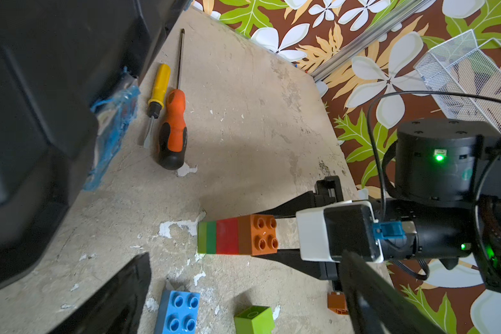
To line up the gripper with the orange-handled screwdriver at (x=172, y=131), which way, left or right, should the orange-handled screwdriver at (x=172, y=131) be moved in the camera's view?
right
Which way should the orange-handled screwdriver at (x=172, y=131) be pushed to move it toward the middle of the photo, right or left?
right
